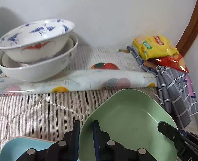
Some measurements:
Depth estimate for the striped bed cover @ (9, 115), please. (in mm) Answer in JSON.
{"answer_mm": 140}
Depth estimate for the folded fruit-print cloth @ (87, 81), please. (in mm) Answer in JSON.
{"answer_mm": 212}
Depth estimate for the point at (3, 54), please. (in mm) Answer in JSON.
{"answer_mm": 156}
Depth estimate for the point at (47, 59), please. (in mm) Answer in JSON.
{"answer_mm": 172}
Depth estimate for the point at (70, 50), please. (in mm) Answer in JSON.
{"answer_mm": 180}
